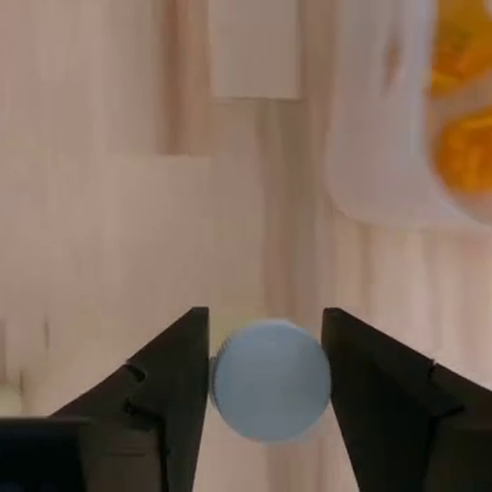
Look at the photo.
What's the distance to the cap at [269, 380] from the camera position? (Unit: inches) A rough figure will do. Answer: Looks like 3 in.
